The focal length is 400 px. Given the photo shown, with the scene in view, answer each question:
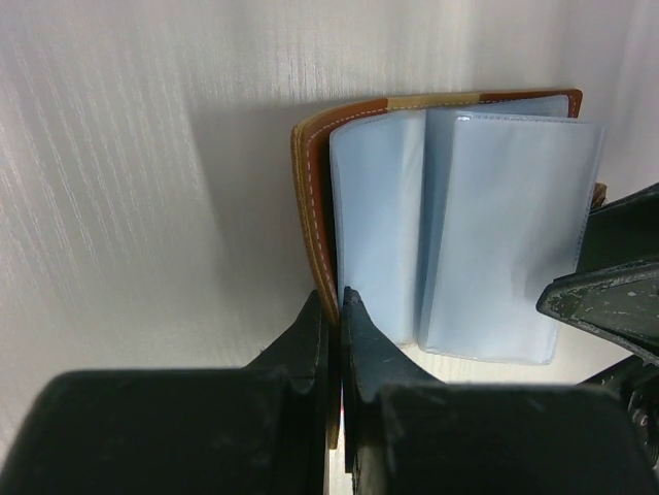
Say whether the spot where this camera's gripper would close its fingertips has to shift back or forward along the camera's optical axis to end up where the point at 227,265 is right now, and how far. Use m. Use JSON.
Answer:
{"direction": "back", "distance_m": 0.020}

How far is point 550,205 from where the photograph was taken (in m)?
0.145

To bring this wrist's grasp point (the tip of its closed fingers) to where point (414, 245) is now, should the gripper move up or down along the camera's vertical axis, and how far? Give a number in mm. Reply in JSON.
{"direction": "up", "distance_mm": 20}

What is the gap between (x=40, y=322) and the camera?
0.110 m

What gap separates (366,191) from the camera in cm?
12.4

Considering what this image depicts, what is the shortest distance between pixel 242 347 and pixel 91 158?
0.077 m

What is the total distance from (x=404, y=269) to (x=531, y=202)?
0.052m

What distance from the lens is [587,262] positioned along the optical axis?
17.0cm

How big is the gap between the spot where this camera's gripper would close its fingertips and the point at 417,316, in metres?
0.037

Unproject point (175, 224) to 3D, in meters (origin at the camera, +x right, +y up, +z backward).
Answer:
(-0.047, 0.007, -0.117)

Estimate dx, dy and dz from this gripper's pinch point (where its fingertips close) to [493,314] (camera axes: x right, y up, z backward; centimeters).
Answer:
(6.3, -0.7, -1.1)

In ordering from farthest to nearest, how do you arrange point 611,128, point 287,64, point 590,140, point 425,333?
1. point 611,128
2. point 425,333
3. point 590,140
4. point 287,64

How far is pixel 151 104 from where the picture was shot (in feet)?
0.342

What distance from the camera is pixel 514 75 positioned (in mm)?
156

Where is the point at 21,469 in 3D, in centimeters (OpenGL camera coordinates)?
(-2.3, -1.6, -3.0)

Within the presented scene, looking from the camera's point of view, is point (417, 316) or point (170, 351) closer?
point (170, 351)

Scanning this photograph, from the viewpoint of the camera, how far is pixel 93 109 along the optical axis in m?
0.099

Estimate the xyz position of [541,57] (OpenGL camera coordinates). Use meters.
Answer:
(0.083, 0.076, -0.159)

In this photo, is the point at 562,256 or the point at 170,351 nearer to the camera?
the point at 170,351

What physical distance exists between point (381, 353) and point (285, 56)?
86 millimetres

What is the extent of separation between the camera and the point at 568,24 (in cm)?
16.0

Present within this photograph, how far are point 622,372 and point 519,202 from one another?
9.78 inches

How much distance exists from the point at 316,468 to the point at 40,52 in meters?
0.106

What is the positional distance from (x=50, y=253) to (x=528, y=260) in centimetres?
15.7

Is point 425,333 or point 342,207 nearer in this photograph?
point 342,207

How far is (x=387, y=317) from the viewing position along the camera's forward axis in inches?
5.94

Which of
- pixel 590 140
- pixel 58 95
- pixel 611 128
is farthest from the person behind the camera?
pixel 611 128
